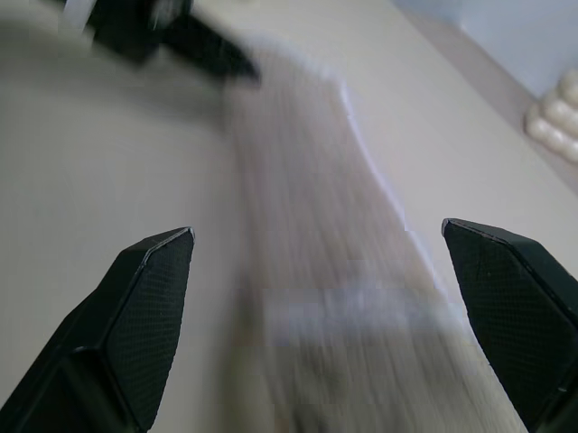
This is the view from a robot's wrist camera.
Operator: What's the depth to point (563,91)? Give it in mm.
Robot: 459 mm
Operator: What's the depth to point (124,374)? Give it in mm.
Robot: 62 mm
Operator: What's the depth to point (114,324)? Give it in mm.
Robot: 60 mm
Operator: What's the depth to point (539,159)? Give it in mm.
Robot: 435 mm
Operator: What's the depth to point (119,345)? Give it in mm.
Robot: 61 mm
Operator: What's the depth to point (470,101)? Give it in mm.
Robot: 482 mm
